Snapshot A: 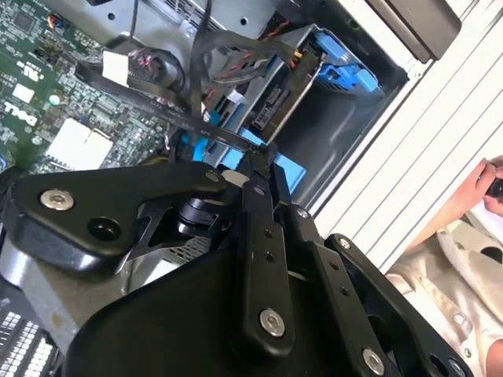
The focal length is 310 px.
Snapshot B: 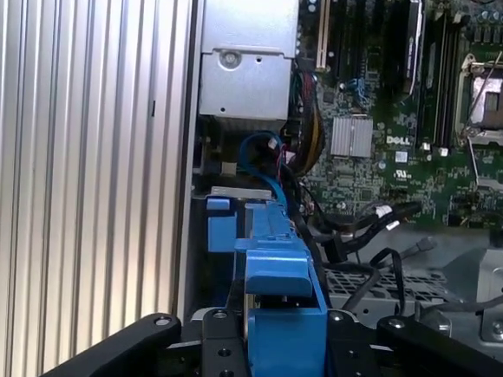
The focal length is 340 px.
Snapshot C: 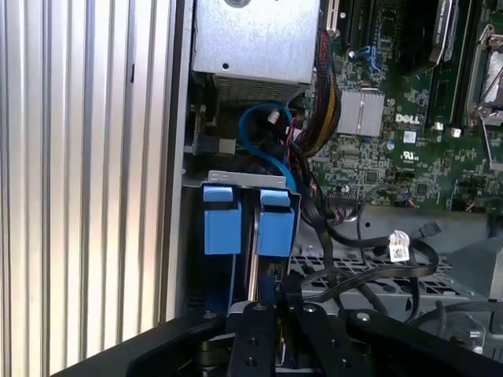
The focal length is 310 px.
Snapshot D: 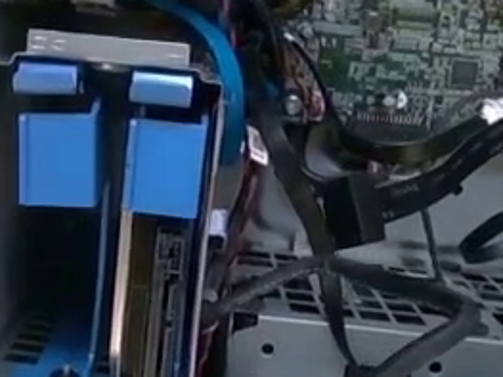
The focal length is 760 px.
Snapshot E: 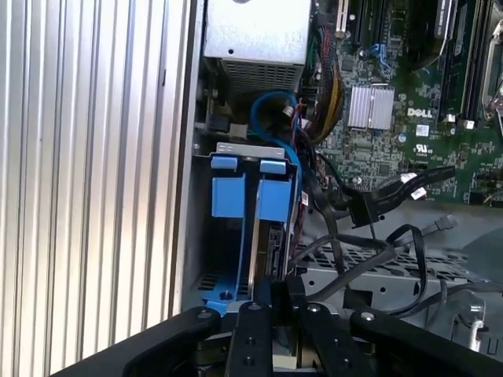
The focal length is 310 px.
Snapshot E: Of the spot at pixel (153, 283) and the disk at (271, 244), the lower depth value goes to the disk at (271, 244).
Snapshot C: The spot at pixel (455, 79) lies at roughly 28.6 centimeters from the camera.
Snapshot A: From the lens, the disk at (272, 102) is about 19.2 centimeters away.
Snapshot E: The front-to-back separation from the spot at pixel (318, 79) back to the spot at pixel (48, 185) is 5.8 centimeters.
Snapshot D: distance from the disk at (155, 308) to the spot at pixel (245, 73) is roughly 8.5 centimeters
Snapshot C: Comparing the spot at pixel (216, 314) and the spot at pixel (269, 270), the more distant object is the spot at pixel (269, 270).
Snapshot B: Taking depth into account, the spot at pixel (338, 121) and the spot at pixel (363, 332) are 29.6 centimeters apart.
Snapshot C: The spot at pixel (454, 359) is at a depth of 8.1 centimeters.
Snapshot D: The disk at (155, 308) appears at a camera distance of 22.1 centimeters.
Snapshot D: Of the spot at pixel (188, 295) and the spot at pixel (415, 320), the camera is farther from the spot at pixel (415, 320).
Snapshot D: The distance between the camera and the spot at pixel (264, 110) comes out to 24.3 centimeters.
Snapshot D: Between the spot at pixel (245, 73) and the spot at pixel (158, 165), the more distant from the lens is the spot at pixel (245, 73).
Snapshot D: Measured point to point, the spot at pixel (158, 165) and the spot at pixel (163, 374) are 6.5 centimeters apart.
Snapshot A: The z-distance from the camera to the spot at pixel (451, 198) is 48.9 centimeters.
